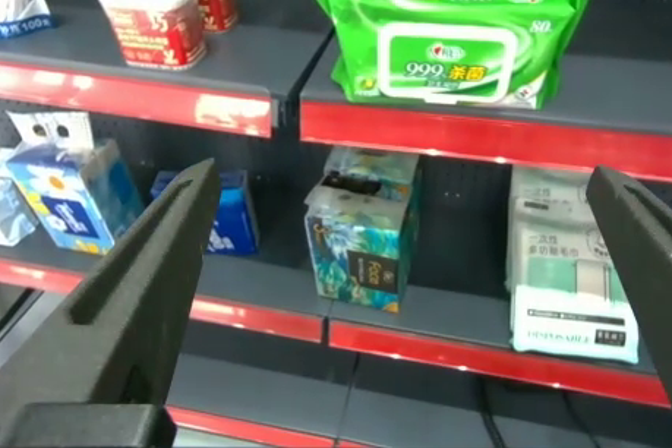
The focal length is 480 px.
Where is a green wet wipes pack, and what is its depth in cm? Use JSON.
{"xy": [453, 38], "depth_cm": 40.0}
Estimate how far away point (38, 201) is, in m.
0.72
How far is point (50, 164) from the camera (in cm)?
68.2
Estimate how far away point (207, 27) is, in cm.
55.3
